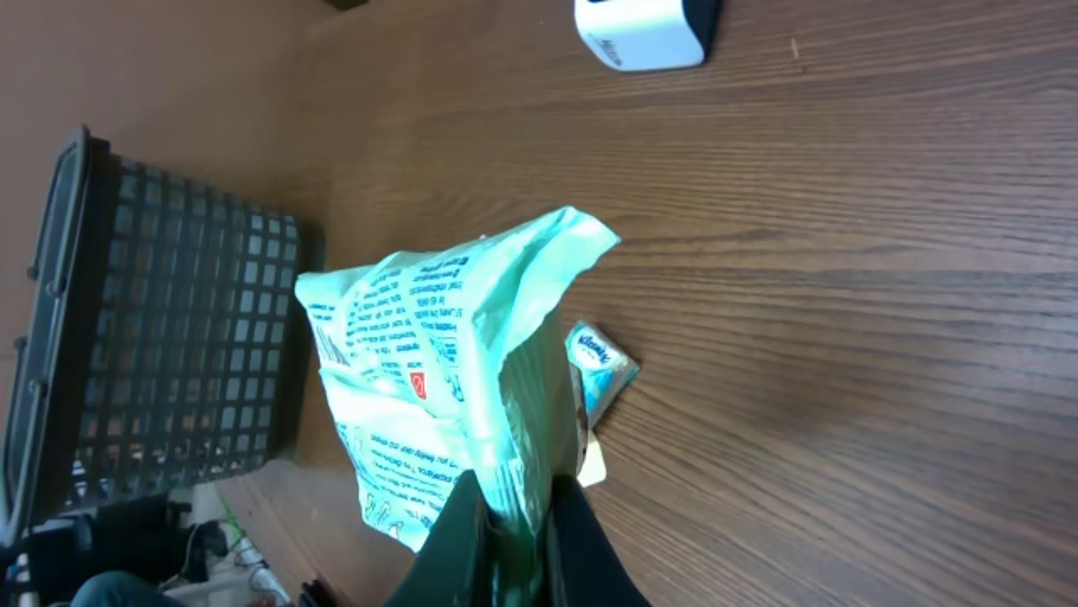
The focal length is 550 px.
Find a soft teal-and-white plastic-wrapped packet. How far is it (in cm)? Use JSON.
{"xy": [489, 410], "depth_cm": 8.3}
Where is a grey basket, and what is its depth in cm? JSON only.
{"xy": [155, 393], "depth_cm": 61.4}
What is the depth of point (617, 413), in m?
0.401
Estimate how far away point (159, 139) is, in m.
0.935
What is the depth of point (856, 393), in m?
0.297
